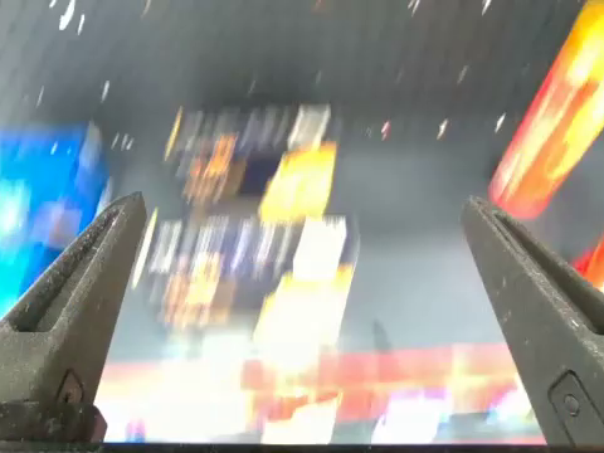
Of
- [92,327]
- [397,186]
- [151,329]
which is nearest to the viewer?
[92,327]

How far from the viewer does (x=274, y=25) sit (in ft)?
1.342

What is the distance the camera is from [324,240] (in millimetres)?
435

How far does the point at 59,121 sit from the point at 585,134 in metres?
0.520

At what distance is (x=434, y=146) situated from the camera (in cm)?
54.4

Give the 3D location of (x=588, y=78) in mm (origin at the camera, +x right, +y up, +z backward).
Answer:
(218, 113, -329)

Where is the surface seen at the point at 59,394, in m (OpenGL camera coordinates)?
(-0.041, -0.029, -0.066)

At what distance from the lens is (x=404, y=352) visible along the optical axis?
0.366 meters

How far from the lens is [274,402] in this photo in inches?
13.10

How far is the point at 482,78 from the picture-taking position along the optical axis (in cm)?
50.9

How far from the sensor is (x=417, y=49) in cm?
46.2

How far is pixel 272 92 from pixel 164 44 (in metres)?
0.127

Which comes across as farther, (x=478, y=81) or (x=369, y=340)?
(x=478, y=81)

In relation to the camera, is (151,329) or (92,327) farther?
(151,329)

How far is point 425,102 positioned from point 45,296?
20.27 inches

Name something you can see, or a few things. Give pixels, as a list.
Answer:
- blurred blue carton (38, 214)

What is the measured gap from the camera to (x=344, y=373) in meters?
0.351

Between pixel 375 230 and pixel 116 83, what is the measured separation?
319mm
